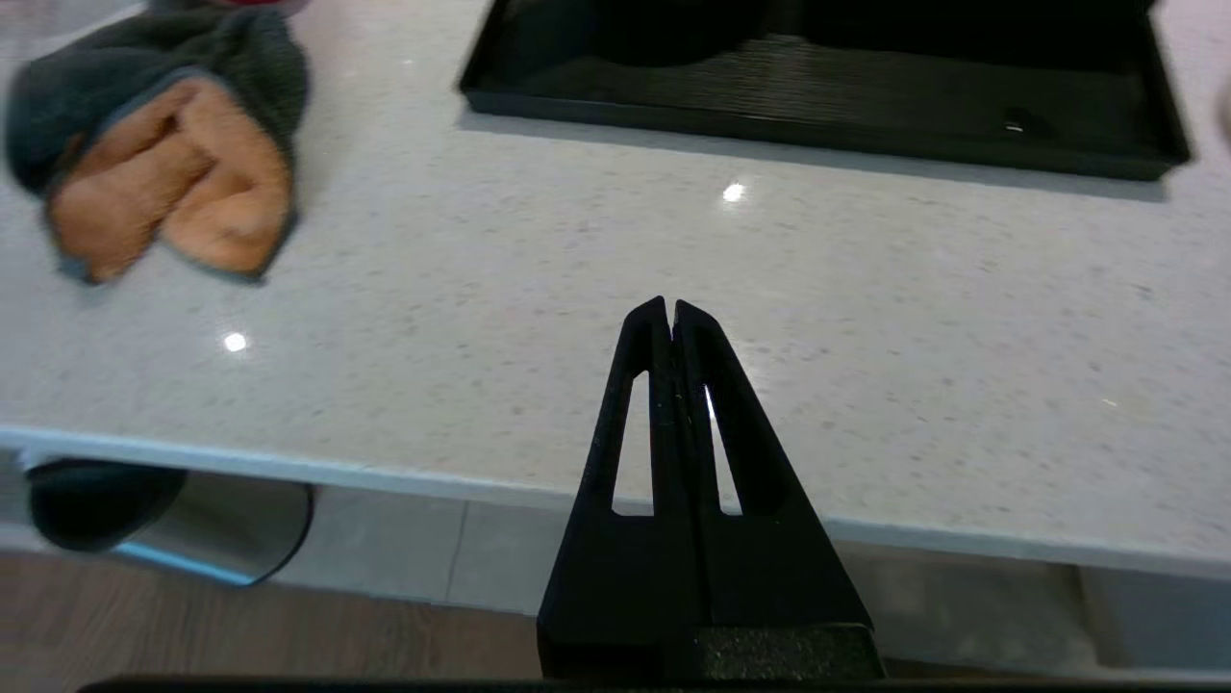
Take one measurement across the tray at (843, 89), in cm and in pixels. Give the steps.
Real span ≈ 35.9 cm
Endpoints: (461, 89), (1169, 89)
Span in pixels = 1169 - 461 = 708 px
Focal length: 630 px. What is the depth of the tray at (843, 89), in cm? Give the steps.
Distance from the camera = focal length * real span / span in pixels = 630 * 35.9 / 708 = 31.9 cm
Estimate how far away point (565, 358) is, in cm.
27.9
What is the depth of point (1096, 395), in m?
0.264
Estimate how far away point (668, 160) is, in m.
0.324
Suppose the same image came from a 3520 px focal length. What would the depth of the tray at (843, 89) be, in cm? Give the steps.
Distance from the camera = focal length * real span / span in pixels = 3520 * 35.9 / 708 = 178.5 cm
